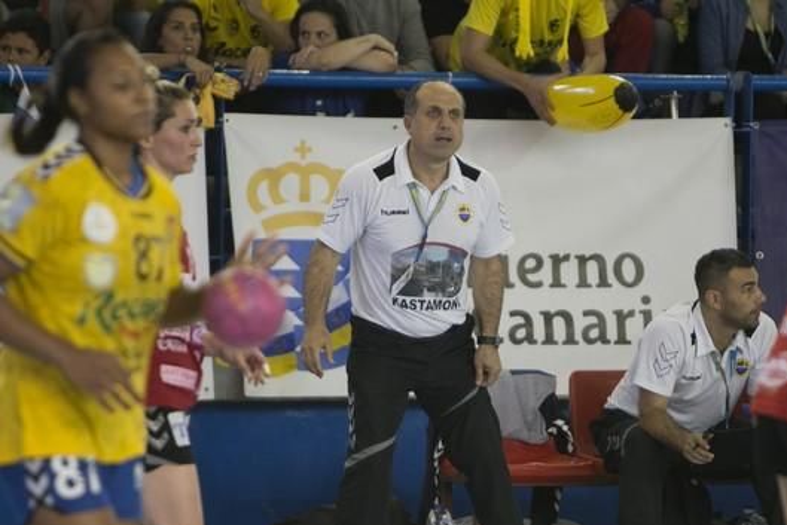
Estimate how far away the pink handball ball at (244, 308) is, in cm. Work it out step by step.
Edge pixels: (202, 308), (286, 308)
Actual size: about 21.2 cm
Apparent size = 286 - 202 = 84 px
Focal length: about 3850 px
Depth = focal length * actual size / apparent size = 3850 * 21.2 / 84 = 971.7 cm
